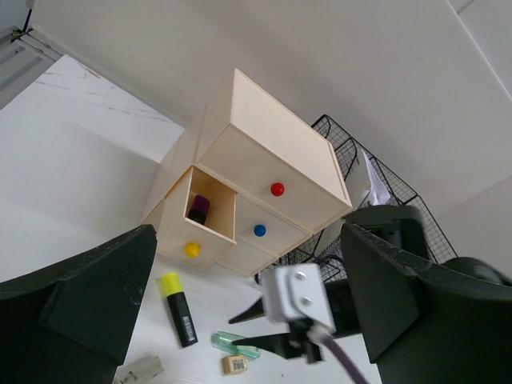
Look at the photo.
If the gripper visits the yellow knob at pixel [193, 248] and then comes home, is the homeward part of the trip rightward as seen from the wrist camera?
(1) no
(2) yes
(2)
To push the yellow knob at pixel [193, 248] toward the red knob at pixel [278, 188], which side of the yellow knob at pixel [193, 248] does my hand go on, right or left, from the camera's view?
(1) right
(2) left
(2)
